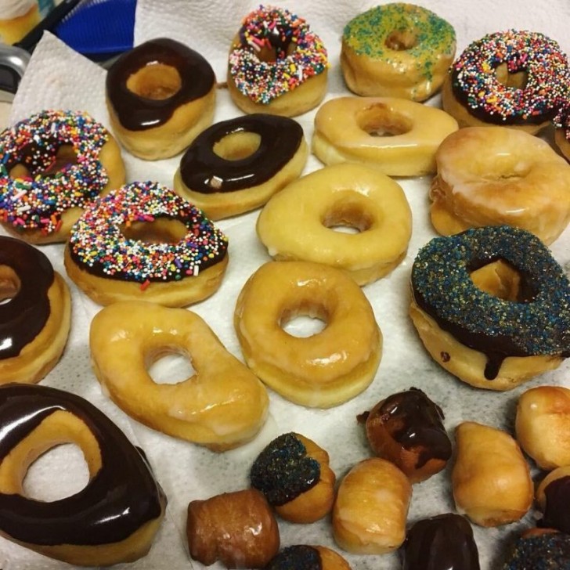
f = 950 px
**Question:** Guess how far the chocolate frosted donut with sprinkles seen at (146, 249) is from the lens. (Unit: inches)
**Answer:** 21.4 in.

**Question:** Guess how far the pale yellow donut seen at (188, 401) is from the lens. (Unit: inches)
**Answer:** 19.4 in.

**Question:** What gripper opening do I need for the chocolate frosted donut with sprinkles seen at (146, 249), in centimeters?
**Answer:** It's about 9.2 cm across.

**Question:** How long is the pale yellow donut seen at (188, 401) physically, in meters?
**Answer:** Estimated 0.105 m.

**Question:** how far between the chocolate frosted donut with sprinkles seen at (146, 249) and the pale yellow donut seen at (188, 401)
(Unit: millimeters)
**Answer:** ~100 mm

